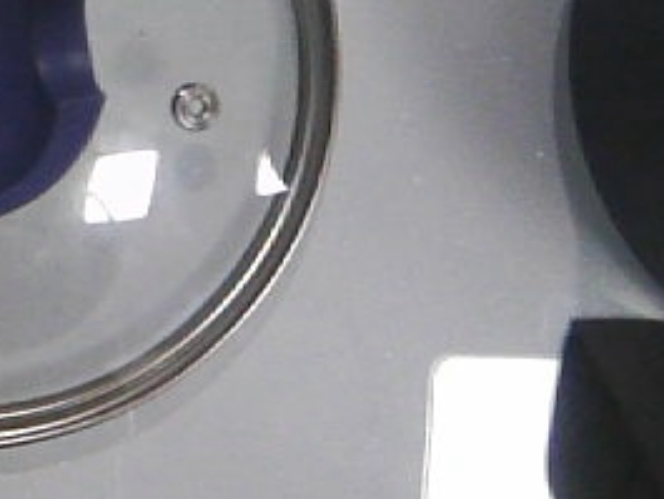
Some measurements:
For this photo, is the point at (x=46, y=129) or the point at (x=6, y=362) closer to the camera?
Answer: The point at (x=46, y=129).
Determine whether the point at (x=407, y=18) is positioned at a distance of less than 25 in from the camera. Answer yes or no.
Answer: Yes.
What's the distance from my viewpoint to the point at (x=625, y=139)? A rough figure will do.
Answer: Roughly 11 in.
